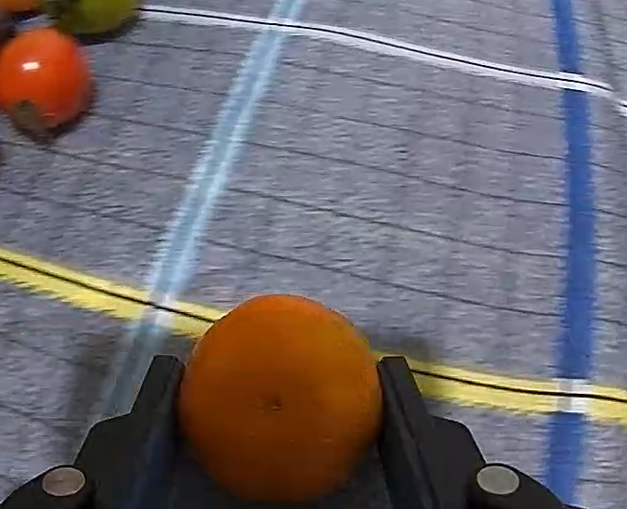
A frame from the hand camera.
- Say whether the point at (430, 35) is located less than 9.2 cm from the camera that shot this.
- nope
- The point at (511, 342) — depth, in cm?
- ~13.6 cm
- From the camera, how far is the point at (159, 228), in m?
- ~0.149 m
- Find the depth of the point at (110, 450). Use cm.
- ~8.2 cm
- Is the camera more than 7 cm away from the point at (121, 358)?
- yep
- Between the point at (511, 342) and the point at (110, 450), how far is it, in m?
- ~0.098 m
